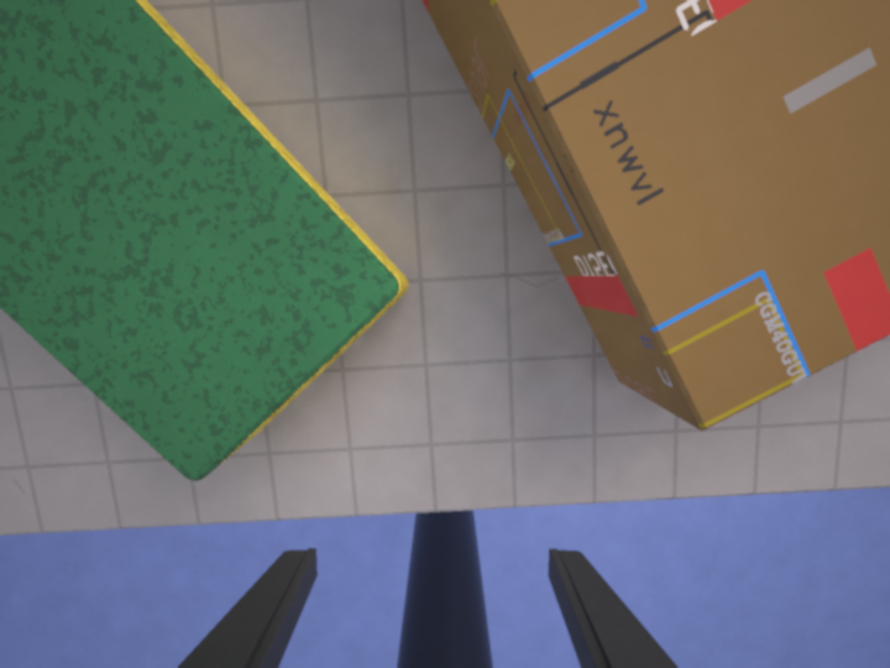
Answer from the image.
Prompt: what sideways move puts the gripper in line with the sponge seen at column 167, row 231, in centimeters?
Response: 6.0 centimeters left.

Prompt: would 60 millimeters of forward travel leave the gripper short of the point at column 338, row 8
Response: No.

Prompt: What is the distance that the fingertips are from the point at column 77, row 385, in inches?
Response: 5.0 inches.

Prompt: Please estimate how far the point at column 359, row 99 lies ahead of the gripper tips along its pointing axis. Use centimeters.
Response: 2.5 centimeters.

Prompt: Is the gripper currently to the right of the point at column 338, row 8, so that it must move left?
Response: Yes.

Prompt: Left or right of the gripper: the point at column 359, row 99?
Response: Left.

